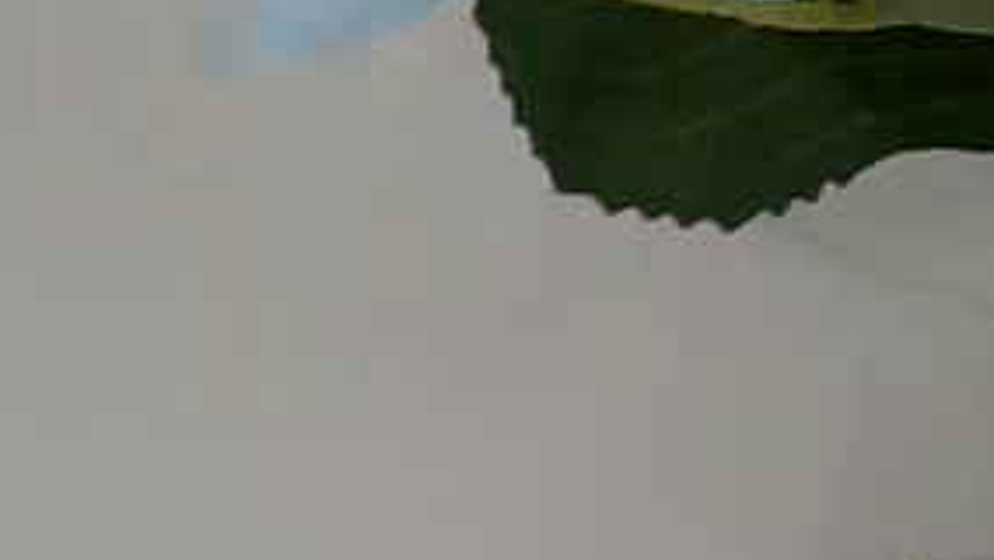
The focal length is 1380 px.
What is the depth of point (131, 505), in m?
0.38
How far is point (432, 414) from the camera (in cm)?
30.1
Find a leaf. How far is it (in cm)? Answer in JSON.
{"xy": [617, 106], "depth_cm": 17.4}
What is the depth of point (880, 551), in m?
0.28
